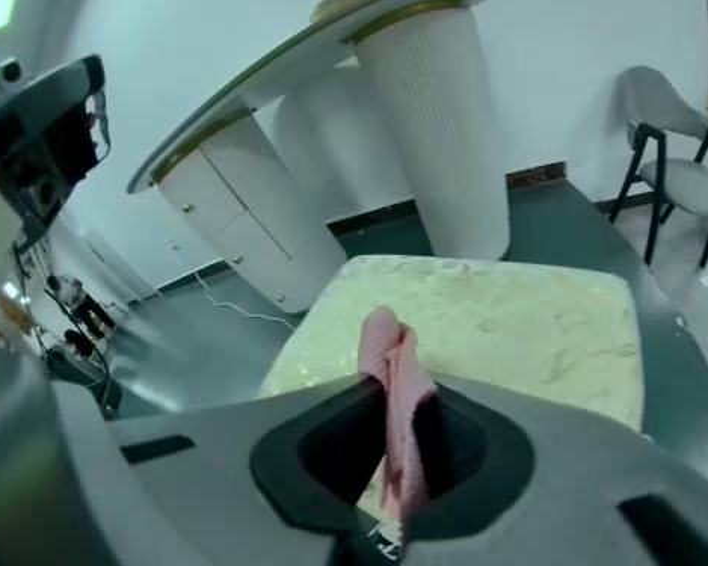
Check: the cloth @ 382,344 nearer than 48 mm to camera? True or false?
False
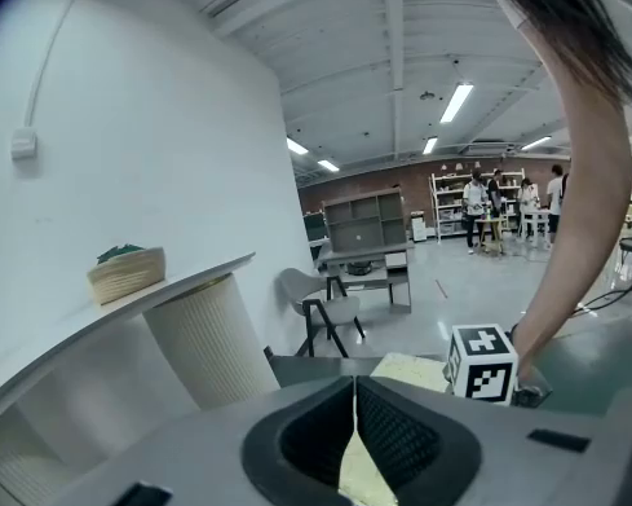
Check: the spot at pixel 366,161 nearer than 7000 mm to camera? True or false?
True
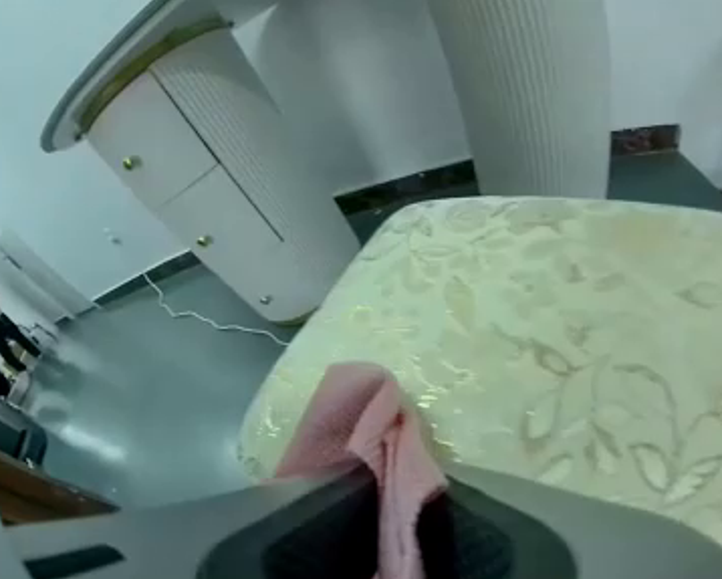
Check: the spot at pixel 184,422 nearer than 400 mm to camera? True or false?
False
